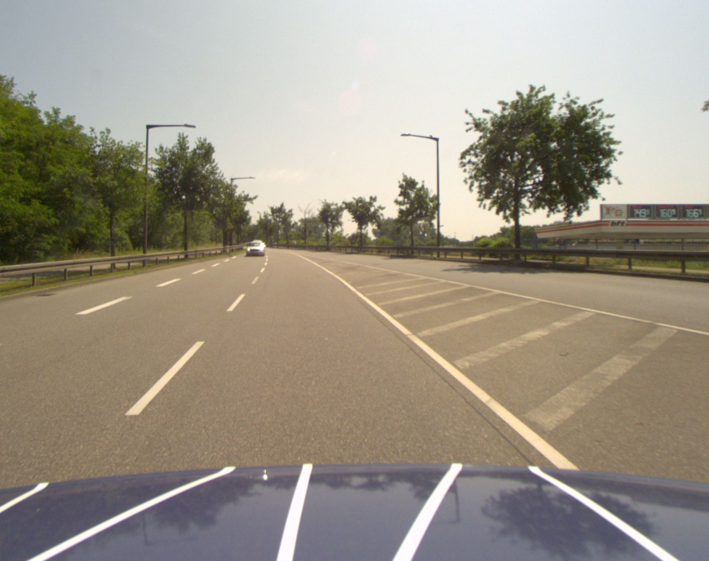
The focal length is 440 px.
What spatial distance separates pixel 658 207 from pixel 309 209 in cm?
4959

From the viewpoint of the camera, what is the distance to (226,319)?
9.39m

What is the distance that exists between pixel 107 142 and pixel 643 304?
71.6 feet

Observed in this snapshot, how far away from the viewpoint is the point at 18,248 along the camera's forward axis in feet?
68.1

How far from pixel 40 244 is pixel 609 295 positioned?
2437cm

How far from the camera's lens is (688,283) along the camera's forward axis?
14.6 meters

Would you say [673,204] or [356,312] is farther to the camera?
[673,204]

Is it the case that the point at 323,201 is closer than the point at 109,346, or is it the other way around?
the point at 109,346

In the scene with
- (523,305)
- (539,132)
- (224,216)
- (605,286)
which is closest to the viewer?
(523,305)

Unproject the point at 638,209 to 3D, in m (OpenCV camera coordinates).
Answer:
(18.80, -4.90, 31.67)

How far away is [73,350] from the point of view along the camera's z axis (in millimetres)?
6863

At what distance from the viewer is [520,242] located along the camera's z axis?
24.2 metres

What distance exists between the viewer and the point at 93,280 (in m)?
17.0

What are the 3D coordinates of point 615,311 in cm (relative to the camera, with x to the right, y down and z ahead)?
(537, 60, 999)

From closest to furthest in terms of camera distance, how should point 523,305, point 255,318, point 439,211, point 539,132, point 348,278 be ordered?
point 255,318 → point 523,305 → point 348,278 → point 539,132 → point 439,211

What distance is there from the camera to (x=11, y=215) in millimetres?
19346

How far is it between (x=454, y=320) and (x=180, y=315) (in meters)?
6.03

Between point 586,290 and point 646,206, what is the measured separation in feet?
75.0

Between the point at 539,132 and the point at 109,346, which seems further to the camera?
the point at 539,132

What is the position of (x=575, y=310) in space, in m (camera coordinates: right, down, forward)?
(4.61, 0.59, 10.05)

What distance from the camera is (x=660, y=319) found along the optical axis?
903 centimetres

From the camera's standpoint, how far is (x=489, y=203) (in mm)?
26459

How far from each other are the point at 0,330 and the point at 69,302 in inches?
152
